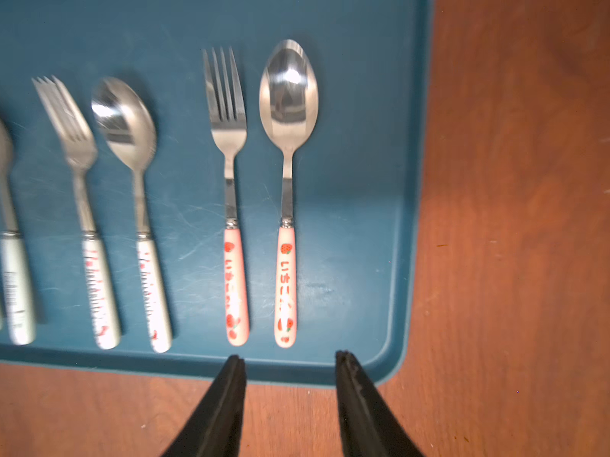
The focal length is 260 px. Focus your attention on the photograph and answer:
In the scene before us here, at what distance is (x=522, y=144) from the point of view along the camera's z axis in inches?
6.56

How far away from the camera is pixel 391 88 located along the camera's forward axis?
162 mm

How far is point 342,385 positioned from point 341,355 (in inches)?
0.46

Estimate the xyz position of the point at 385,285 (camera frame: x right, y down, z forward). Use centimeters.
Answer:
(5.6, 3.7, 18.4)

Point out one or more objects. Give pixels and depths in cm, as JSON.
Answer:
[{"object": "blue tray", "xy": [375, 118], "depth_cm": 16.5}, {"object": "pink-handled spoon", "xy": [287, 197], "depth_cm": 17.2}, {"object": "pink-handled fork", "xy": [231, 237], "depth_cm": 17.2}]

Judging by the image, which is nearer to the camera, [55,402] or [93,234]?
[93,234]

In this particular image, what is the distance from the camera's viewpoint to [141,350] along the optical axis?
201 mm

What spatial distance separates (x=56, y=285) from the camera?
192mm

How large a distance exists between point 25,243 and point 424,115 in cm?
29.6

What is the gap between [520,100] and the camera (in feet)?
0.532

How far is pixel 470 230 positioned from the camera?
0.581ft

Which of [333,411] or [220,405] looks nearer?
[220,405]

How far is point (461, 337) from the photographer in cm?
19.1

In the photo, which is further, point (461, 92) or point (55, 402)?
point (55, 402)

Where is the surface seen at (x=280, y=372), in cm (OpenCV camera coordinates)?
(-1.9, 10.2, 19.7)

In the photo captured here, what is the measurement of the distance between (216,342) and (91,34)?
21.6 cm

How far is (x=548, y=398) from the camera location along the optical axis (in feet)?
0.644

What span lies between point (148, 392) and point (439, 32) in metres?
0.322
